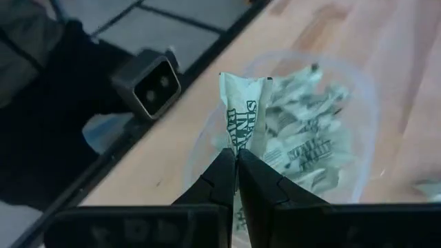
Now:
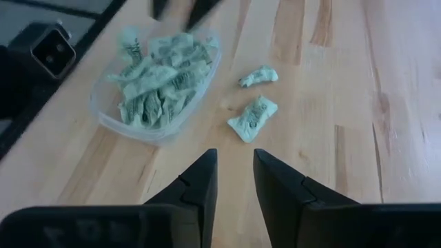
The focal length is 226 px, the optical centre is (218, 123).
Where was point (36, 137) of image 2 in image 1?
[113, 191]
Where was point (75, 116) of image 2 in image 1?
[161, 175]
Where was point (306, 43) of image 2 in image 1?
out of view
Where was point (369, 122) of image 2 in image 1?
out of view
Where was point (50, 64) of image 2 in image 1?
[149, 103]
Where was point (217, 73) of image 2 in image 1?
[374, 156]
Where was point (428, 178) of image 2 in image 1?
out of view
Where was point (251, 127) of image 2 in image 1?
out of view
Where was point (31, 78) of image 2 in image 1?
[127, 112]
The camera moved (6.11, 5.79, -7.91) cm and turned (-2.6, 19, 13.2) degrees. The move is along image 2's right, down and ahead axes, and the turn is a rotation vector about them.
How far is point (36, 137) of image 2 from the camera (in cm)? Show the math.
Same point in image 1: (113, 191)
Lens distortion: small
Corrected for the turn = (113, 191) rotated by (2.6, -19, -13.2) degrees = (28, 231)
Parallax in y = 231 - 137 = 94 px
Pixels from centre = 231 - 123 = 108 px
Depth = (focal length * move down - pixels from centre * move ahead) / parallax = (226 * 5.79 - 108 * (-7.91)) / 94 = (1308.54 - (-854.28)) / 94 = 2162.82 / 94 = 23.0 cm
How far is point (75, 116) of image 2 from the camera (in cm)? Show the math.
Same point in image 1: (161, 175)
Lens distortion: small
Corrected for the turn = (161, 175) rotated by (2.6, -19, -13.2) degrees = (88, 194)
Parallax in y = 194 - 116 = 78 px
Pixels from centre = 194 - 123 = 71 px
Depth = (focal length * move down - pixels from centre * move ahead) / parallax = (226 * 5.79 - 71 * (-7.91)) / 78 = (1308.54 - (-561.61)) / 78 = 1870.15 / 78 = 24.0 cm
